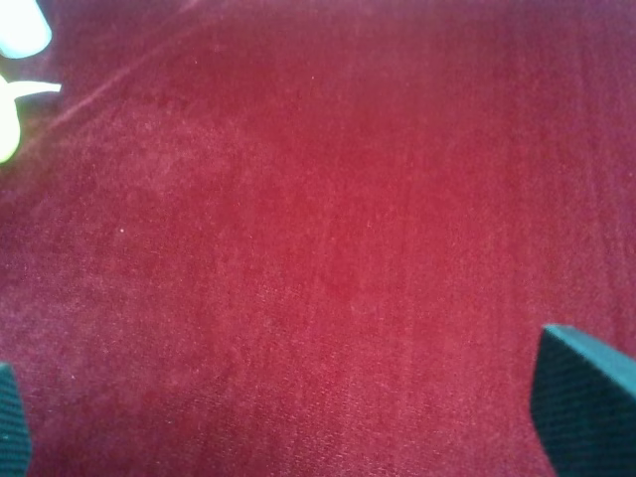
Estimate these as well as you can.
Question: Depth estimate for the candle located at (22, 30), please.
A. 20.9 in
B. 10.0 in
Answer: A

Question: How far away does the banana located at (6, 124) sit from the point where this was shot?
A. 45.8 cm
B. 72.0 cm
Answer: A

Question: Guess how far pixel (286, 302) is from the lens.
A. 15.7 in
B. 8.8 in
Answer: A

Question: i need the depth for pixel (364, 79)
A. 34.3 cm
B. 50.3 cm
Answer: B

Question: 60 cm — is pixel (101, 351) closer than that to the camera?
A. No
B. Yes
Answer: B

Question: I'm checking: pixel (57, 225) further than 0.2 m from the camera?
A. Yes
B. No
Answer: A

